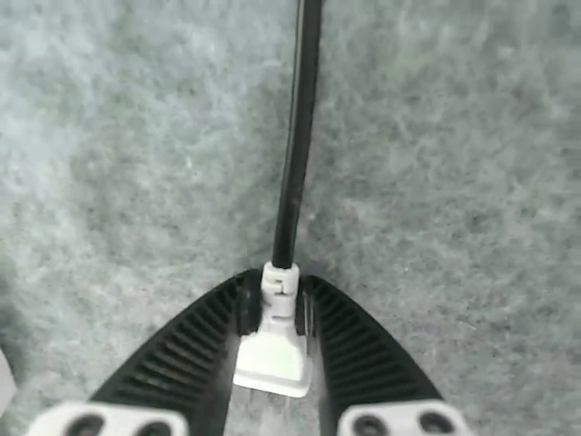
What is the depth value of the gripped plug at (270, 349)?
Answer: 12.6 cm
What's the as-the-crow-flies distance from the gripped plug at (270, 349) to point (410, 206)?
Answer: 6.0 cm
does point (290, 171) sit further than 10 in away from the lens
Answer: no
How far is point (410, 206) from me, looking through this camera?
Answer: 12.0 cm
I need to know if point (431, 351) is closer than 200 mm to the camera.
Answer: yes
